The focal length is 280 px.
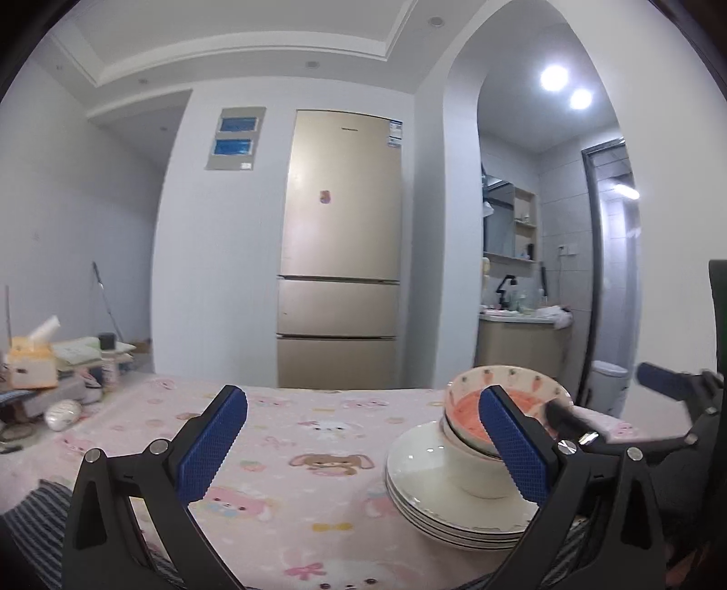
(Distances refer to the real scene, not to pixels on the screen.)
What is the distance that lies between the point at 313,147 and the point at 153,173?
3051mm

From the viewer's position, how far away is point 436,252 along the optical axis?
141.2cm

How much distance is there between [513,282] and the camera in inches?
67.19

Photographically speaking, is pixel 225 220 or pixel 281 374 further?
pixel 225 220

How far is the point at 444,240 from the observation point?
133.9cm

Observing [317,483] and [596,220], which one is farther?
[596,220]

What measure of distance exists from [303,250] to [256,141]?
3.334 feet

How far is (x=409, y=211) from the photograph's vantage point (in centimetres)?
174.5

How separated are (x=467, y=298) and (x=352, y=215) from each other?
0.72 metres

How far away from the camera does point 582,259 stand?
1574mm

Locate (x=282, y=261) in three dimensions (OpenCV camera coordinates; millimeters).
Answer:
(-335, -185, 1112)

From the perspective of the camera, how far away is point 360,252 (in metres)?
1.17

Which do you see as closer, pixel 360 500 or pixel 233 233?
pixel 360 500

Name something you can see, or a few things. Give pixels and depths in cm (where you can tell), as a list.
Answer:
- gold fridge (340, 253): 115.6 cm
- bathroom vanity (523, 344): 147.6 cm
- tissue box (29, 367)
- pink cartoon-print cloth (282, 436): 34.3 cm

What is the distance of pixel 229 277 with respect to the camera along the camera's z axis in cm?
154.4

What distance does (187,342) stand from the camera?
1516 millimetres

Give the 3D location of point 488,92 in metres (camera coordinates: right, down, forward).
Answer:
(0.877, -1.502, 1.382)

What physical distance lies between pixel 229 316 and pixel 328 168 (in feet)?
3.42
